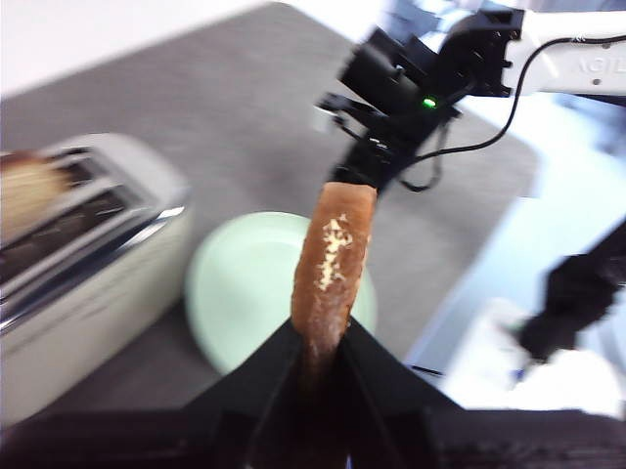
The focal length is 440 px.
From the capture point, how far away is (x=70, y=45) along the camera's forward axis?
31.66 inches

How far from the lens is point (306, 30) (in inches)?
42.74

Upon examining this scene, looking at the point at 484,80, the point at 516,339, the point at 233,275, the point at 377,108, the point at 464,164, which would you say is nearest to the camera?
the point at 484,80

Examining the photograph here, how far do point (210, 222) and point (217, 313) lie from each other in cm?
17.7

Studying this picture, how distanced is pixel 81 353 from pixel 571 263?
54.3 centimetres

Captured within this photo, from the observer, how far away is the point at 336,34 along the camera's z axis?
1097mm

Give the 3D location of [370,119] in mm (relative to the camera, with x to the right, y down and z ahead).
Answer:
(52, -120, 461)

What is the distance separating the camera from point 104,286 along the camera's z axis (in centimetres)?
40.2

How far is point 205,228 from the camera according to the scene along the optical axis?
2.153ft

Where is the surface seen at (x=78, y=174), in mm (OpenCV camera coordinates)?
(-239, -60, 442)

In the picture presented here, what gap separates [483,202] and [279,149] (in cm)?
38.1

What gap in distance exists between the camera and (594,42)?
0.371 m

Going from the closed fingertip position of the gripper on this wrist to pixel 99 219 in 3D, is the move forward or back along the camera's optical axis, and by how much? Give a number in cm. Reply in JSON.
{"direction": "forward", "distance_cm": 28.0}

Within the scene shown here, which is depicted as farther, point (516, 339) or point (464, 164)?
point (464, 164)

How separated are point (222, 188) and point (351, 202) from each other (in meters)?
0.627

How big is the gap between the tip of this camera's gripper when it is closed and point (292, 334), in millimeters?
22

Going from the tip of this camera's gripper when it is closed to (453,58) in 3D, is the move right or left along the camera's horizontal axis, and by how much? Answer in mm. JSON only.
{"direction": "right", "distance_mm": 122}

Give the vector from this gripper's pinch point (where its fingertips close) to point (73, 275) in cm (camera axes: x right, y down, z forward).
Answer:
(-20.5, 0.6, 23.9)

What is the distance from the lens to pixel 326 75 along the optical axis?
3.202 feet

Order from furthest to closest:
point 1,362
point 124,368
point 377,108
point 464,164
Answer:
point 464,164
point 124,368
point 377,108
point 1,362

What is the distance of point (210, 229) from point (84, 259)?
279 millimetres

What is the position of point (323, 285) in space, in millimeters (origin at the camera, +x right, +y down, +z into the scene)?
(1, 12, 107)

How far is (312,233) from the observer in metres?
0.111

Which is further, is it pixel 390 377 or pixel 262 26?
pixel 262 26

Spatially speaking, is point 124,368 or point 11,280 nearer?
point 11,280

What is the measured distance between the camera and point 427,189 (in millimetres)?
801
